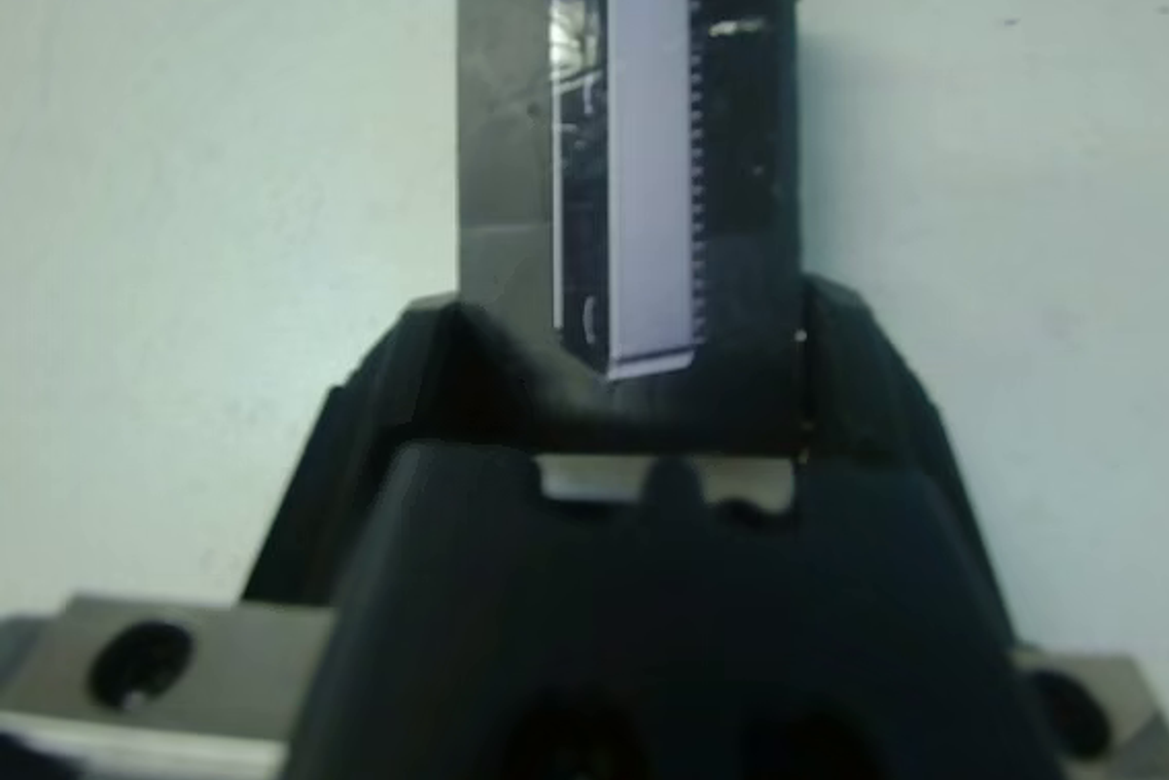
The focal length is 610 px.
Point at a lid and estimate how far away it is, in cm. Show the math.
Location: (628, 120)
Edges: (459, 151), (795, 151)
Size in the image = 795 - 459 = 336 px
Real size ≈ 5.3 cm
Depth = focal length · real size / size in the image = 610 · 5.3 / 336 = 9.6 cm
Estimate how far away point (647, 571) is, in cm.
4.9
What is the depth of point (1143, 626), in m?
0.10
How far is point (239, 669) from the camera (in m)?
0.05
